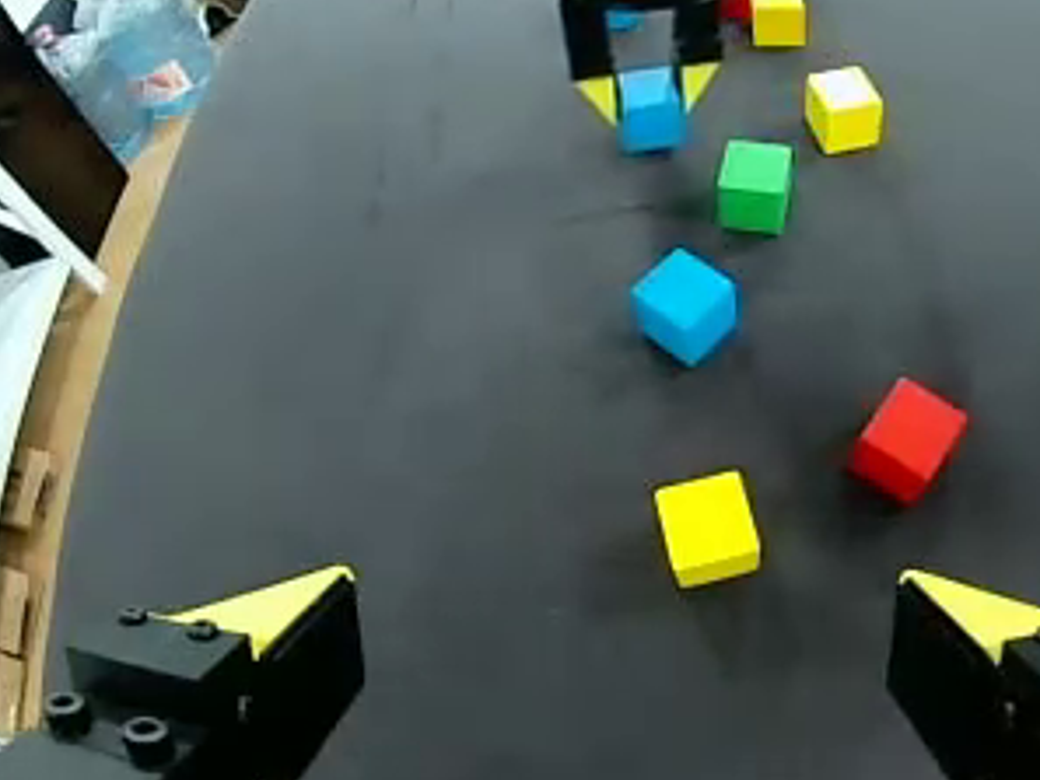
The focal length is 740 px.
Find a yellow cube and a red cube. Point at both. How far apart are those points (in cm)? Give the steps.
Yellow cube: pixel (709, 526), depth ~ 24.2 cm
Red cube: pixel (905, 442), depth ~ 24.6 cm
Difference across the image ~ 7.6 cm
Depth difference = 24.6 - 24.2 = 0.4 cm
Distance = sqrt(difference across the image**2 + depth difference**2) = sqrt(7.6**2 + 0.4**2) = 7.6 cm
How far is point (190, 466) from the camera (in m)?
0.32
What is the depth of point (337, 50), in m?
0.50
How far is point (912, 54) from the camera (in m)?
0.40
